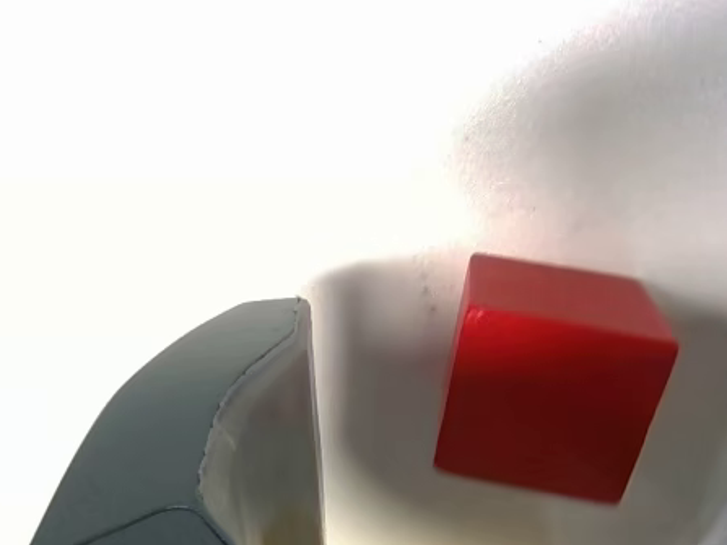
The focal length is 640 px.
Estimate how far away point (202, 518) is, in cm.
7.4
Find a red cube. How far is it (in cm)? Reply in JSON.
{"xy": [565, 350], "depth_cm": 12.3}
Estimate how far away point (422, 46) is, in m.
0.14
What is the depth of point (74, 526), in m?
0.07
